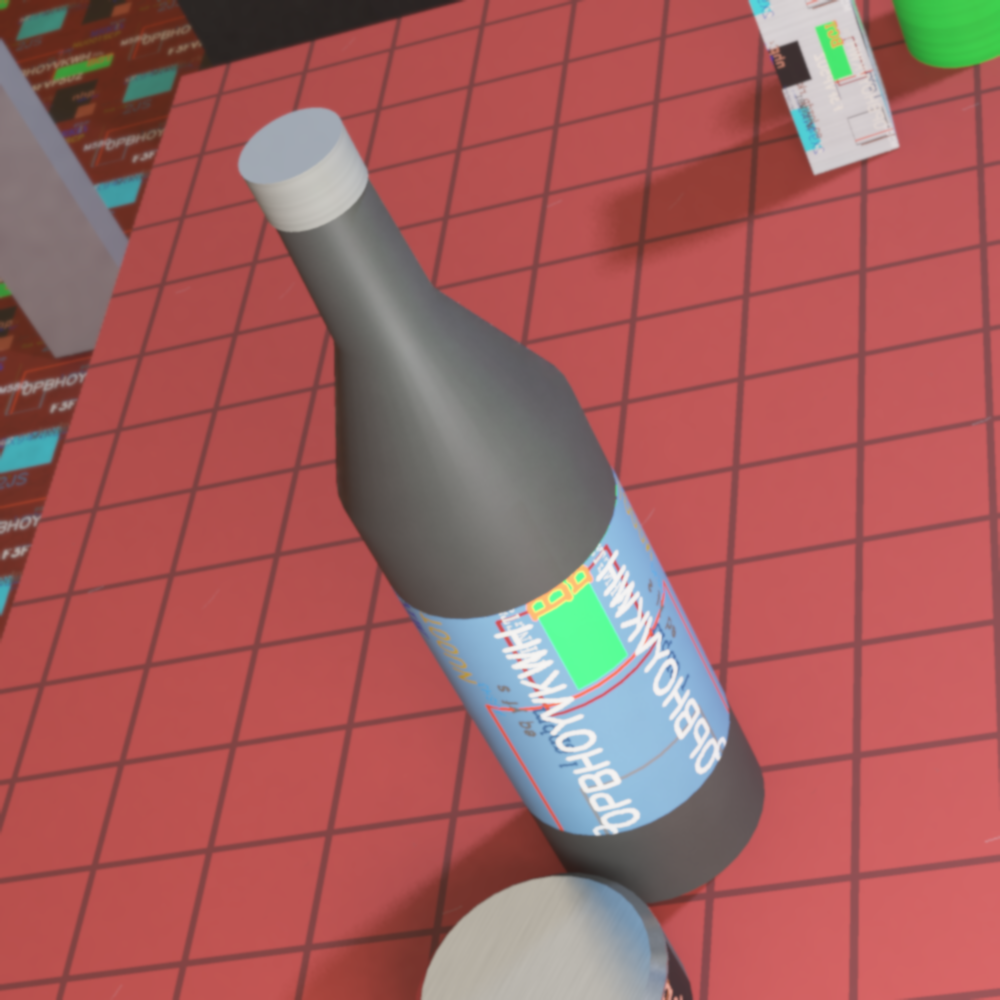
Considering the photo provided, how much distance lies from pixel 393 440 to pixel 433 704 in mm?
249

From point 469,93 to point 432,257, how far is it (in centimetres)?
11.9

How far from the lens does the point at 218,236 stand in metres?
1.194

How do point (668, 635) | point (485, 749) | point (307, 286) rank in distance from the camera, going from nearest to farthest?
point (307, 286) < point (668, 635) < point (485, 749)

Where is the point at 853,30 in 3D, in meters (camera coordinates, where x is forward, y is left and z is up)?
(1.005, -0.143, 0.190)

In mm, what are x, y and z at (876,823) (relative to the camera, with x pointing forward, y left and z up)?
(813, -123, -106)

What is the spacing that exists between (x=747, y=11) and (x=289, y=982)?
52.9cm

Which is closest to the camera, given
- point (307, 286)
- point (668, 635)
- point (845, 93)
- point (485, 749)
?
point (307, 286)

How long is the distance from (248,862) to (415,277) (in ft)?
1.001

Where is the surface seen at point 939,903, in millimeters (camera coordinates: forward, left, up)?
(782, -139, -127)

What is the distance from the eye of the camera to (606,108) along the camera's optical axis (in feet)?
3.760

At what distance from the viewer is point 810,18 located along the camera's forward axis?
3.282 ft

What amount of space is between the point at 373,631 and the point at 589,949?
22.2cm

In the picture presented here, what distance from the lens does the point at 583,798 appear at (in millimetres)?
787

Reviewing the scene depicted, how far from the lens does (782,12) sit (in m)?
0.998

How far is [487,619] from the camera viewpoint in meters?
0.727

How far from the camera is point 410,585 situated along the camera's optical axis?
72.8 cm

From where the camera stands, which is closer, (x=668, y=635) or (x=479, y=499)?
(x=479, y=499)

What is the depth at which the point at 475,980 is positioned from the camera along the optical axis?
78.5 cm

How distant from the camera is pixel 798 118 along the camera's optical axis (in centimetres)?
103.4

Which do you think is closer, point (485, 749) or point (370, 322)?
point (370, 322)

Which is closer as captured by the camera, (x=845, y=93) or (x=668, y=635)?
(x=668, y=635)

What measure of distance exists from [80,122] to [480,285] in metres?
2.076
